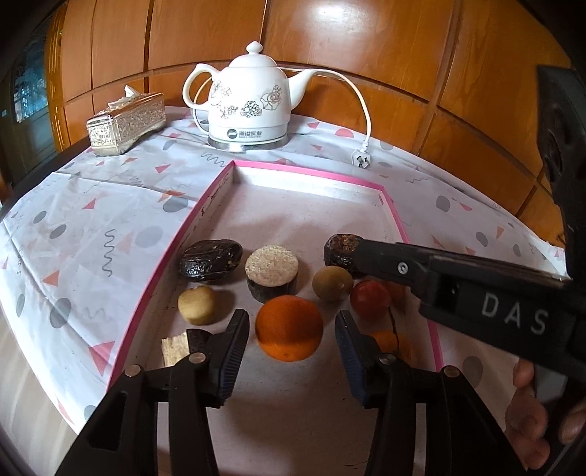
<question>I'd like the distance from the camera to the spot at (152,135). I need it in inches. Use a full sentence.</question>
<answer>The distance from the camera to the spot at (152,135) is 14.9 inches.</answer>
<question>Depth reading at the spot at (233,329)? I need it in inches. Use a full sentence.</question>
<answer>From the viewpoint of this photo, the spot at (233,329) is 3.8 inches away.</answer>
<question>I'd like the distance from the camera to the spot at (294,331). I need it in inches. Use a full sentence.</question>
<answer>The spot at (294,331) appears at a camera distance of 3.9 inches.</answer>
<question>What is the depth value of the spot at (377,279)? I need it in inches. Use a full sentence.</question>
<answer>From the lens, the spot at (377,279) is about 6.9 inches away.</answer>
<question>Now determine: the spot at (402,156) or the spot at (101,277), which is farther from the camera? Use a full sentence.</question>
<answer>Measured from the camera, the farther of the spot at (402,156) and the spot at (101,277) is the spot at (402,156).</answer>
